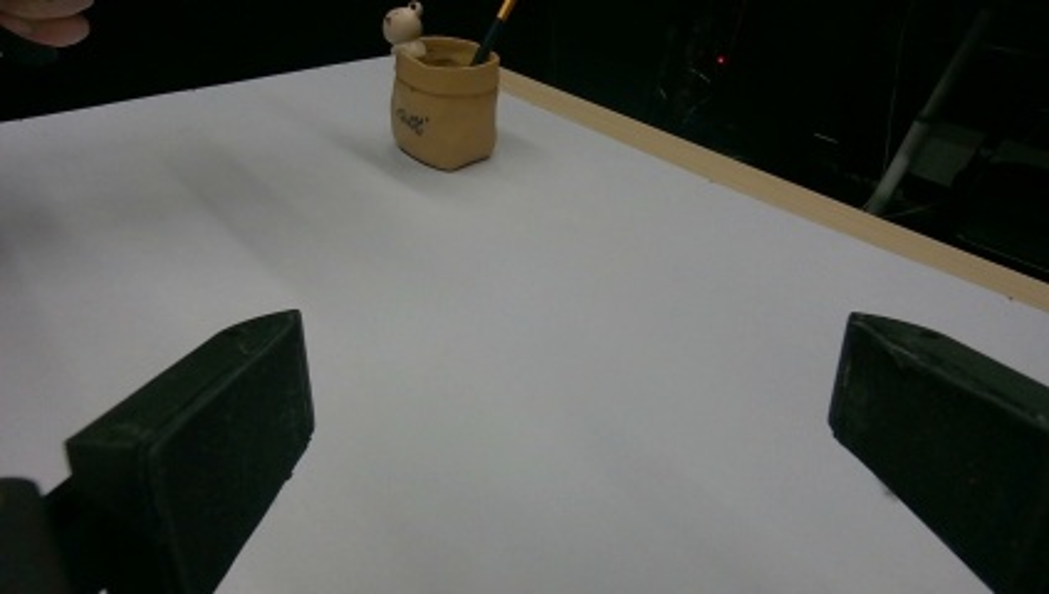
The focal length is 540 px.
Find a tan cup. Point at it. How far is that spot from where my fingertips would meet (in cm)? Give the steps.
Where the fingertips would meet: pixel (565, 327), depth ≈ 11.2 cm
Tan cup: pixel (446, 90), depth ≈ 36.6 cm
Forward = object depth - fingertip depth = 36.6 - 11.2 = 25.4 cm
Right of the fingertips ≈ -6.1 cm
Down from the fingertips ≈ -14.7 cm
Straight-line distance = √(forward² + right² + down²) = √(25.4² + (-6.1)² + (-14.7)²) = 30.0 cm
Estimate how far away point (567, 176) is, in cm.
41.2
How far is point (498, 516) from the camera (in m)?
0.20
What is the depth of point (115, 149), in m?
0.40
